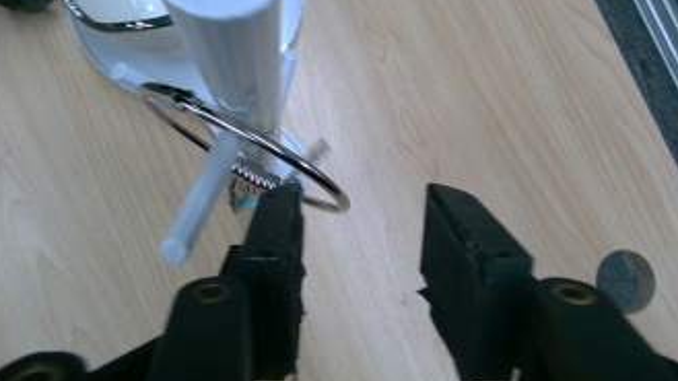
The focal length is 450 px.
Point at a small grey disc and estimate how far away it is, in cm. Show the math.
Pixel: (627, 279)
Opposite edges: (605, 257), (651, 302)
Apparent span = sqrt((651 - 605)^2 + (302 - 257)^2) = 64 px
True span: about 5.0 cm
Depth = focal length * true span / apparent span = 450 * 5.0 / 64 = 35.2 cm
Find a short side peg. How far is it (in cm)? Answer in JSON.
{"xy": [198, 198], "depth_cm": 11.5}
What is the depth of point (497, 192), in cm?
34.2
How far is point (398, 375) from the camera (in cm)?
32.2
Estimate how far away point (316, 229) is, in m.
0.325
